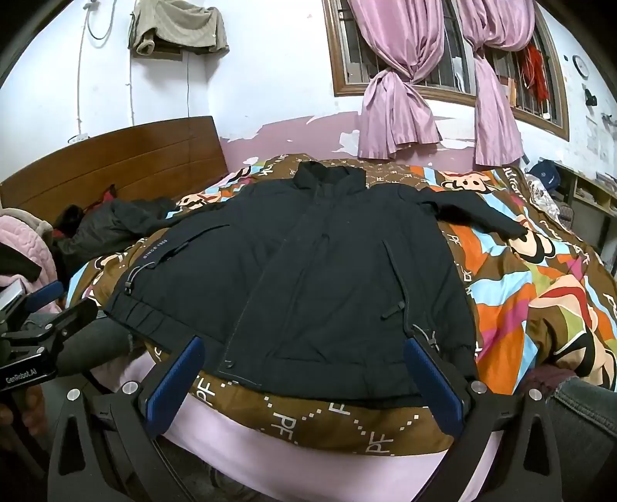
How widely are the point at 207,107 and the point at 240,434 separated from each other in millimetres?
1769

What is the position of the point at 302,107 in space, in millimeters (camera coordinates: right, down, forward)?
(-10, -975, 1216)

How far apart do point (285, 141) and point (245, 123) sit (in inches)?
12.54

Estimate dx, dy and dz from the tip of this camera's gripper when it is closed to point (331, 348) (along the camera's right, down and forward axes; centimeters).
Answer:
(2.6, 4.4, 9.8)

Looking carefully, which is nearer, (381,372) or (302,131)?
(381,372)

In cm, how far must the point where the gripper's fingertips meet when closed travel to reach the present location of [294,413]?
12.3

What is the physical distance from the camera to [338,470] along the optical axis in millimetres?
167

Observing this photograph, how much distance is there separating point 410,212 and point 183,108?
1.420 m

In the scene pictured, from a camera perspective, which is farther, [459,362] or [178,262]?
[178,262]

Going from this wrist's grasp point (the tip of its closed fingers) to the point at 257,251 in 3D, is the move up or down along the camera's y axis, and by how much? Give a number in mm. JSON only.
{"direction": "up", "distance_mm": 60}

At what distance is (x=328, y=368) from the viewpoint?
0.212 metres

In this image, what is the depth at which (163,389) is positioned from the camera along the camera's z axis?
6.5 cm

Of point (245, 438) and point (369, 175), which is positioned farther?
point (369, 175)

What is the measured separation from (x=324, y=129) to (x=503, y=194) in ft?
3.465

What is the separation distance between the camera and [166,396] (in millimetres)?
66

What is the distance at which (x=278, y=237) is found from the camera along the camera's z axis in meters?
0.398

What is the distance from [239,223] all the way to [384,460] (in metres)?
0.424

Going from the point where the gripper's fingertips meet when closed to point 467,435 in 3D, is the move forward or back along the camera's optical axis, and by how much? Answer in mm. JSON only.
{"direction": "back", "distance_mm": 86}

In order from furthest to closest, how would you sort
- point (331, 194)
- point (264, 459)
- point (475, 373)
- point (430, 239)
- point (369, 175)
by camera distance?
point (369, 175)
point (331, 194)
point (430, 239)
point (264, 459)
point (475, 373)

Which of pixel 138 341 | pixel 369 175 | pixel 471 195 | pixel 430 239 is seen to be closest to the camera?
pixel 138 341

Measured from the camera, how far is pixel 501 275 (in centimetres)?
25.7

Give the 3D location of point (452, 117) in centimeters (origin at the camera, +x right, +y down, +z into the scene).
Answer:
(86.6, -87.1, 97.8)

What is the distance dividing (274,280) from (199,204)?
29.07 inches

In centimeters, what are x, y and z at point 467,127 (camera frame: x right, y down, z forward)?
(96.8, -82.9, 97.2)

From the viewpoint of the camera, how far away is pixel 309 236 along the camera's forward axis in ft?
1.286

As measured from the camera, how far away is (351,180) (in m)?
0.666

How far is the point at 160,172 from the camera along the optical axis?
38.29 inches
